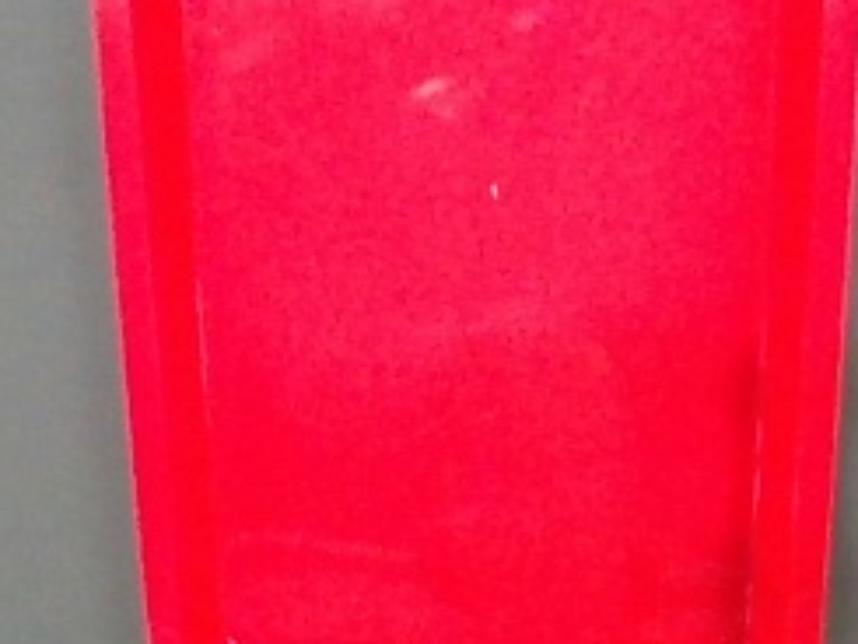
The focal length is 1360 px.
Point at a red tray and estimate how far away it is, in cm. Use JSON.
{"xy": [478, 302], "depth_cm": 52.2}
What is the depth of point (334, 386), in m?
0.536
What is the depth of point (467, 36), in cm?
49.3
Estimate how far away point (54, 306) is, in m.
0.535
